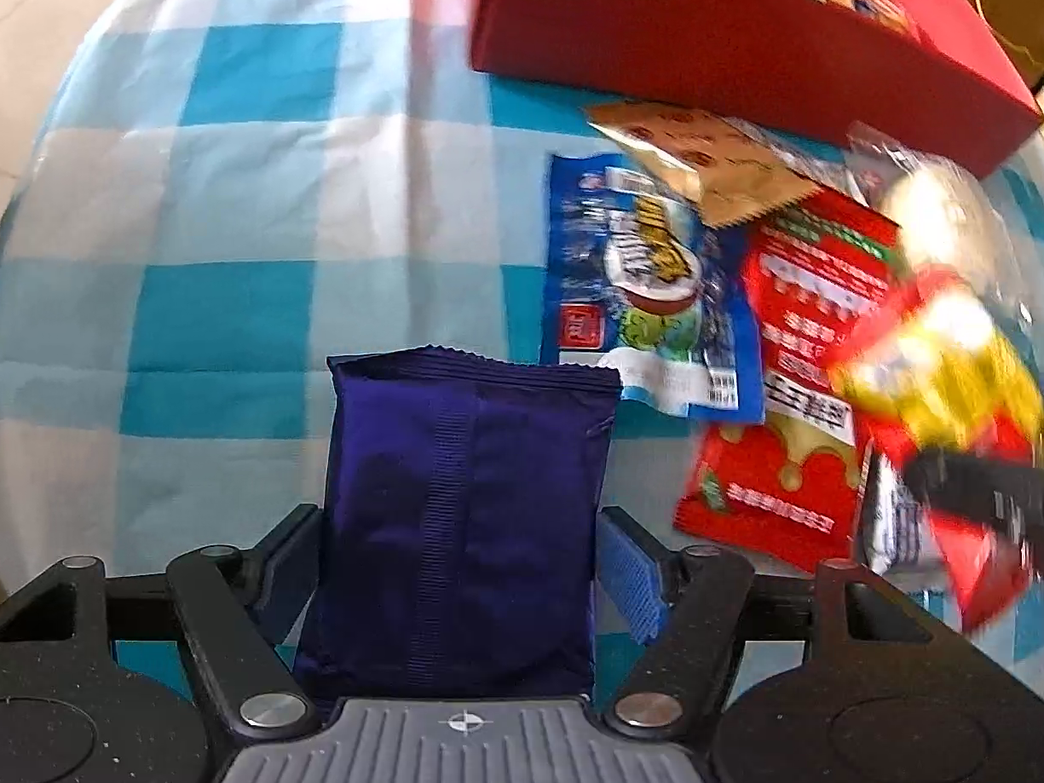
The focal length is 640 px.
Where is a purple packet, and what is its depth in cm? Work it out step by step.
Pixel: (464, 482)
Edges: (325, 522), (593, 547)
Span in the image = sqrt((593 - 325)^2 + (547 - 522)^2) = 269 px
Real span: about 6.2 cm
Distance = focal length * real span / span in the image = 640 * 6.2 / 269 = 14.8 cm
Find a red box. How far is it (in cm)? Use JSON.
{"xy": [582, 5], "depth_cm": 18.3}
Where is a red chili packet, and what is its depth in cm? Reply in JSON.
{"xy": [775, 486], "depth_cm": 17.4}
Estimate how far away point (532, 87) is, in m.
0.219
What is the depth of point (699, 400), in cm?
17.6
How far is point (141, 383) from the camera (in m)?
0.164
